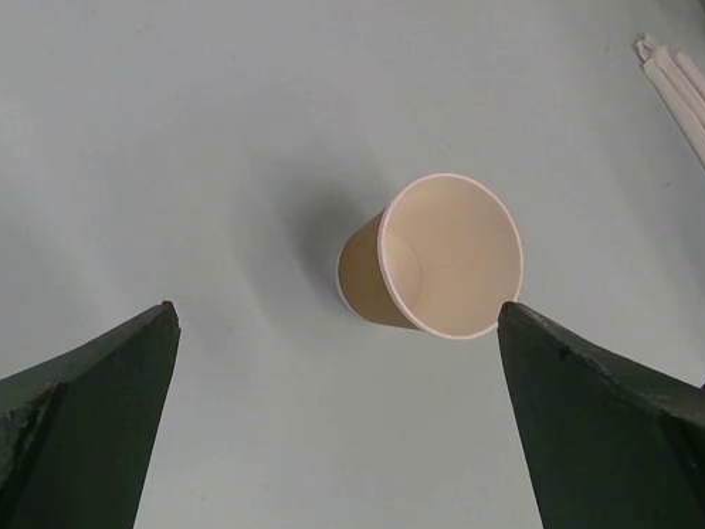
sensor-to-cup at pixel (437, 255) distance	36.0 cm
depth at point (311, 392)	33.8 cm
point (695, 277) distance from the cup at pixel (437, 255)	29.4 cm
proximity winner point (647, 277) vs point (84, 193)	Point (84, 193)
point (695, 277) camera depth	50.4 cm
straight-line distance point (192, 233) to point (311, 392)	11.9 cm
